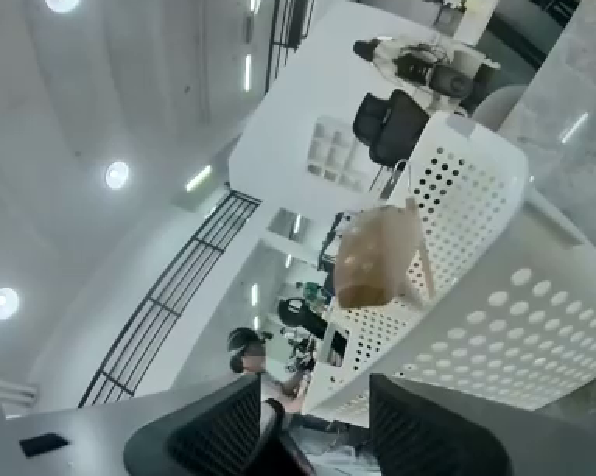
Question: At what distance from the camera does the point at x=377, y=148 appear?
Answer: 1.31 m

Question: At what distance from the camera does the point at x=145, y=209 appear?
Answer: 5.31 m

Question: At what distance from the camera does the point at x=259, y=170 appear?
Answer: 4.81 m

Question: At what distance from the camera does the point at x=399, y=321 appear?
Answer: 0.39 m

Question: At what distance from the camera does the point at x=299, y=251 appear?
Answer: 4.81 m

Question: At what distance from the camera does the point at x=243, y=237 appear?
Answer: 4.76 m

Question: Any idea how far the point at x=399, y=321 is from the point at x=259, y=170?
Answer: 4.78 m

